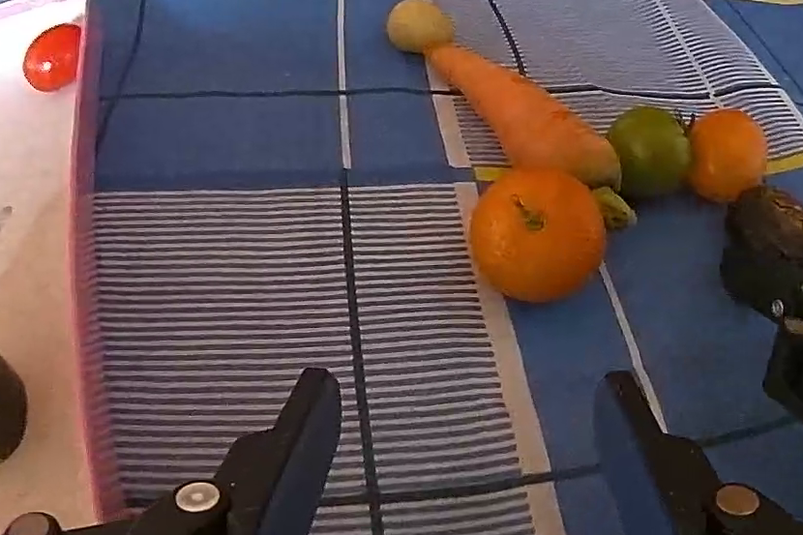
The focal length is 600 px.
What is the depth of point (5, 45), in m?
0.197
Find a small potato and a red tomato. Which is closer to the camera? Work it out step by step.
Small potato: pixel (418, 24), depth: about 23.5 cm
Red tomato: pixel (52, 50), depth: about 18.5 cm
Comparison: 18.5 < 23.5
Closer to the camera: red tomato
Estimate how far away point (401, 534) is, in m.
0.125
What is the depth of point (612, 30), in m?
0.279
